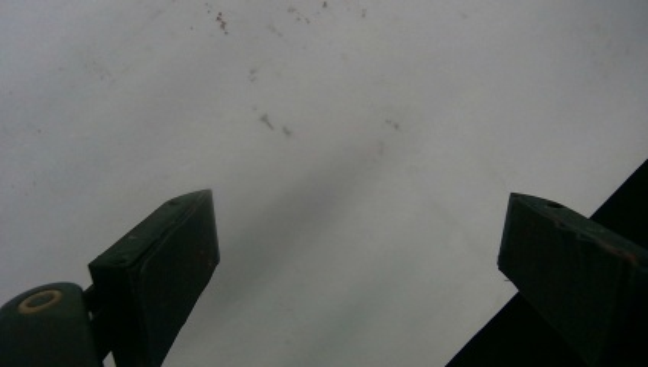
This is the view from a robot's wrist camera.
[INFO] depth of the surface at (x=378, y=280): 19.7 centimetres
[INFO] spatial distance the surface at (x=491, y=121) to the surface at (x=378, y=280): 12.2 centimetres
[INFO] the surface at (x=173, y=179) to the surface at (x=326, y=220) dist: 8.0 centimetres
[INFO] closest between the surface at (x=269, y=318) and the surface at (x=491, y=121): the surface at (x=269, y=318)
